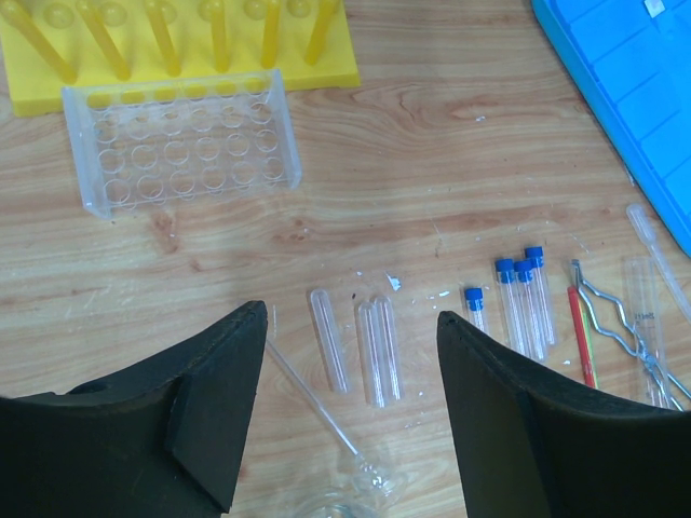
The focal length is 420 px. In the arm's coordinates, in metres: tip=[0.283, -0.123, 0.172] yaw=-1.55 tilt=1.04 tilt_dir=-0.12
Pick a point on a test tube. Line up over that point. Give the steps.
Test tube: pixel (533, 253)
Spot straight below the gripper: (301, 319)
Offset right in the picture: about 0.187 m
Offset up in the picture: about 0.058 m
Picture right, in the arm's axes = (cos(yaw), sin(yaw)) = (cos(-1.55), sin(-1.55)) = (0.021, -1.000)
Picture up, in the arm's axes = (-sin(yaw), cos(yaw)) = (1.000, 0.021)
Move = offset right * picture right + offset up * picture up = 0.187 * (0.021, -1.000) + 0.058 * (1.000, 0.021) = (0.062, -0.186) m
Target = tip + move = (0.283, -0.123) + (0.062, -0.186) = (0.345, -0.309) m
Distance to move = sqrt(0.062^2 + (-0.186)^2) = 0.196 m
Already lined up (within 0.02 m)? 0.196 >= 0.02, so no
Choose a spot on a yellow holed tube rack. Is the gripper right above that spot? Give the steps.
Yellow holed tube rack: pixel (44, 43)
Spot straight below the gripper: (301, 319)
Offset right in the picture: about -0.155 m
Offset up in the picture: about 0.146 m
Picture right, in the arm's axes = (cos(yaw), sin(yaw)) = (cos(-1.55), sin(-1.55)) = (0.021, -1.000)
Picture up, in the arm's axes = (-sin(yaw), cos(yaw)) = (1.000, 0.021)
Move = offset right * picture right + offset up * picture up = -0.155 * (0.021, -1.000) + 0.146 * (1.000, 0.021) = (0.143, 0.158) m
Target = tip + move = (0.283, -0.123) + (0.143, 0.158) = (0.426, 0.035) m
Distance to move = sqrt(0.143^2 + 0.158^2) = 0.213 m
Lined up (within 0.02 m)? 0.213 >= 0.02, so no
